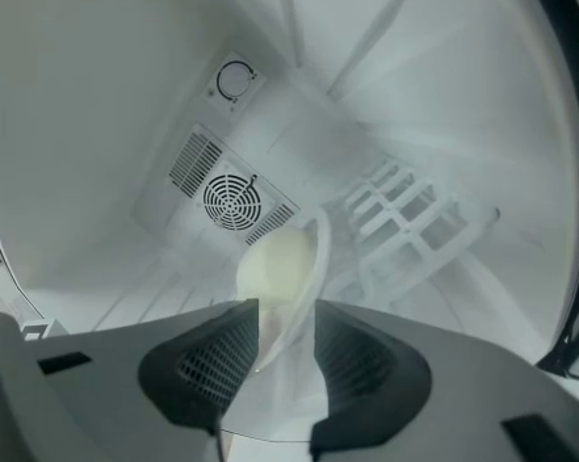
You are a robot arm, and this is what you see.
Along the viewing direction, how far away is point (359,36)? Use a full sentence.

From where the picture was taken, point (359,36) is about 4.7 cm away.

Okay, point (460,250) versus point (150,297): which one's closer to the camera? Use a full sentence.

From the camera's viewpoint, the closer of point (460,250) and point (150,297) is point (460,250).

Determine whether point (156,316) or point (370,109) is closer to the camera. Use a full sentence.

Weighing point (156,316) against point (370,109) for camera distance, the nearer is point (370,109).

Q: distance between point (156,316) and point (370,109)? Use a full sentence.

The straight-line distance between point (156,316) and point (370,109) is 35.1 cm.

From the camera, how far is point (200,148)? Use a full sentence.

Point (200,148) lies at roughly 22.5 cm from the camera.

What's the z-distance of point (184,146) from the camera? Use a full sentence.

The camera's distance to point (184,146) comes out to 22.4 cm.

